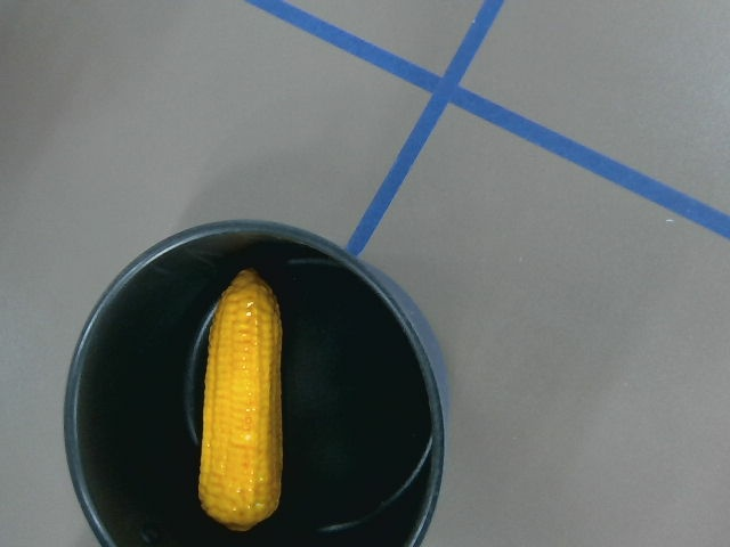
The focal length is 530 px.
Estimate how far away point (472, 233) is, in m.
0.287
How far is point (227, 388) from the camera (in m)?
0.271
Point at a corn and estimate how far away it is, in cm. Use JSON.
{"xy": [240, 484], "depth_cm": 26.7}
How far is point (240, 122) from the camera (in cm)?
32.2
